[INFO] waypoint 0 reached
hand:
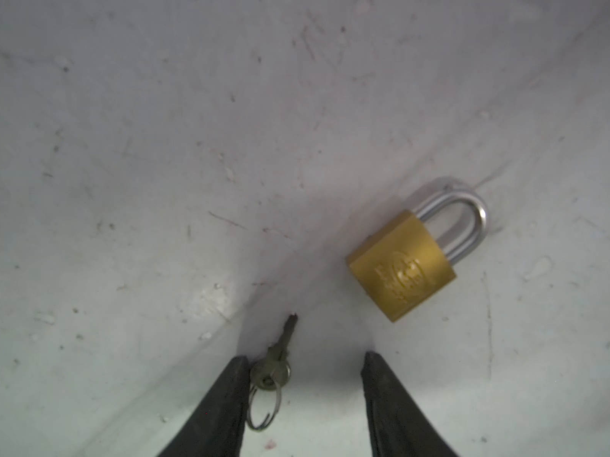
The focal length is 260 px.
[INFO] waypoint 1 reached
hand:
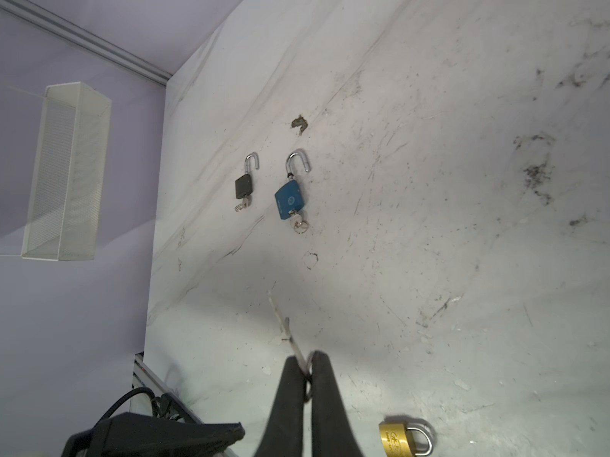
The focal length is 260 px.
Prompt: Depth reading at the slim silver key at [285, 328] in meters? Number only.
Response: 0.324

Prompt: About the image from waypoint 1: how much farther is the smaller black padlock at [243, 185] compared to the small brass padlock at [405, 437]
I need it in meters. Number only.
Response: 0.187

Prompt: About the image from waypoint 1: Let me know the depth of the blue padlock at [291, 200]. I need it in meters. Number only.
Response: 0.320

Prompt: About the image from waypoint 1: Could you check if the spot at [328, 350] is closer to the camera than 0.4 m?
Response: Yes.

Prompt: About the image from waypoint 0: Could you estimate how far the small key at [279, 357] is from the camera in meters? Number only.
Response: 0.096

